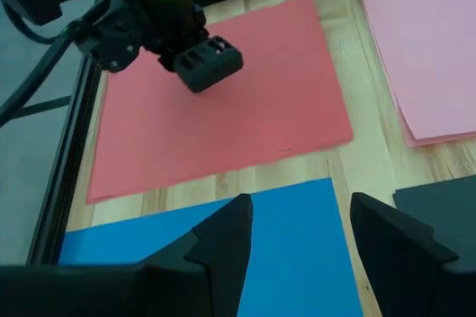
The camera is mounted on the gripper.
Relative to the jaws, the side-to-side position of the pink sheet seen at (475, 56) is 18.9 cm to the right.
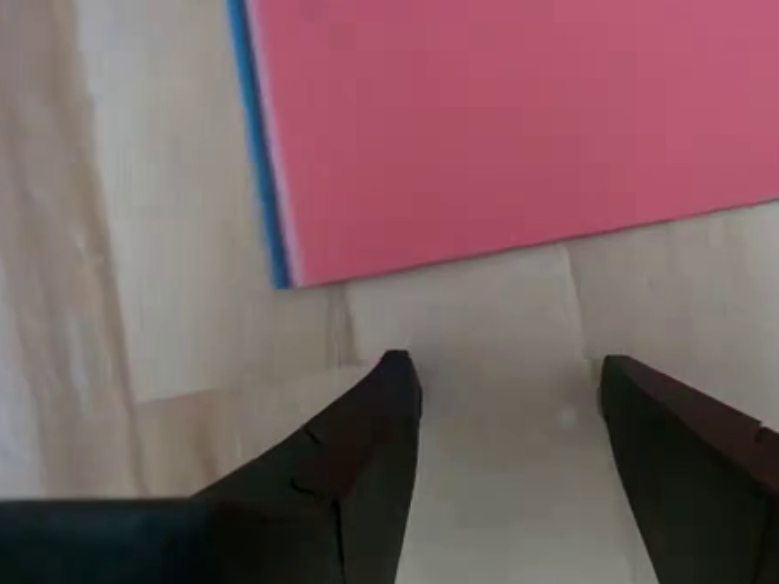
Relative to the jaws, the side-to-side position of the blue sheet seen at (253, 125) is 5.3 cm to the left.
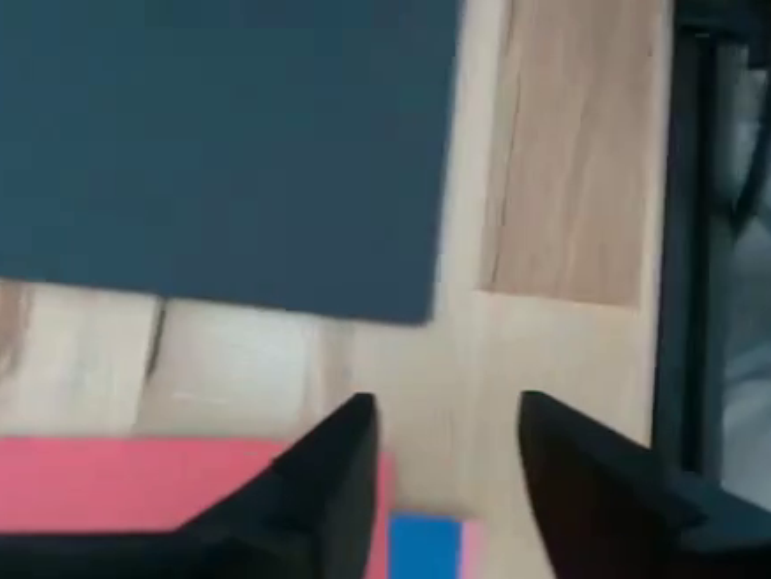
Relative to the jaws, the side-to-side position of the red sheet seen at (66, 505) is 9.8 cm to the left.
